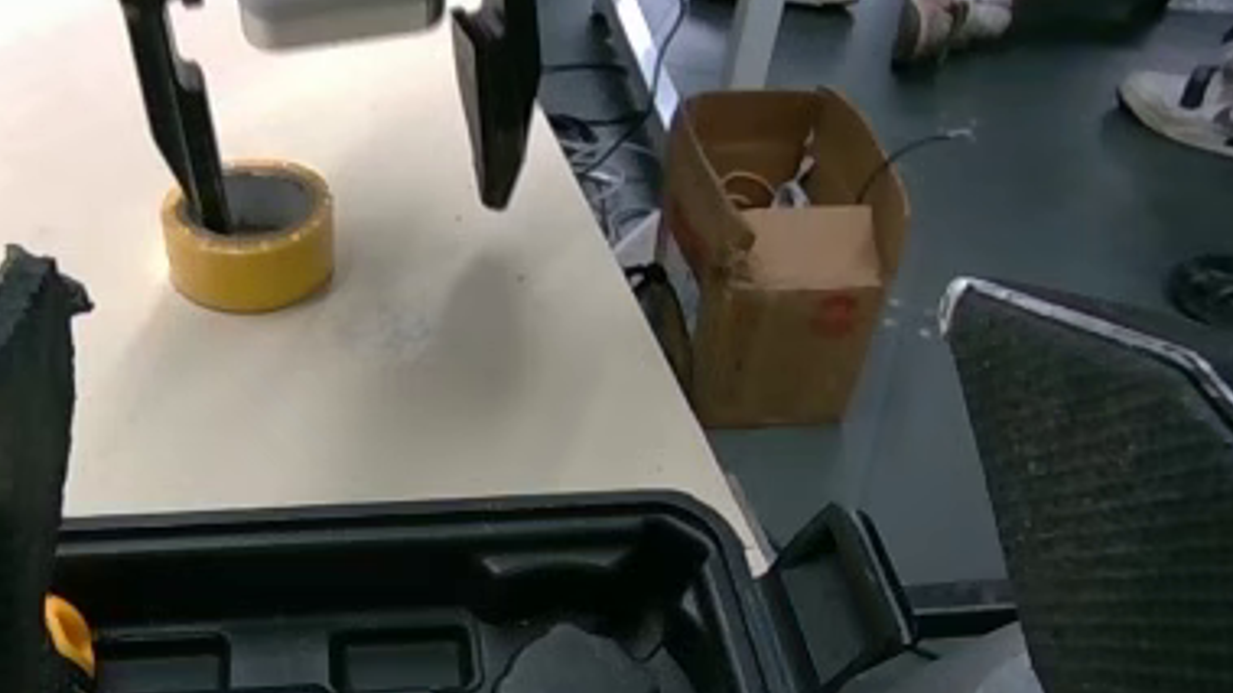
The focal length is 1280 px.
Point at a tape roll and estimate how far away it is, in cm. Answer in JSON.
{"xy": [274, 261], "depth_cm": 36.3}
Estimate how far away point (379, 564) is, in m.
0.255
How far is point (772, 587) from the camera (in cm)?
24.0
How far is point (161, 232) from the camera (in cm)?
41.0
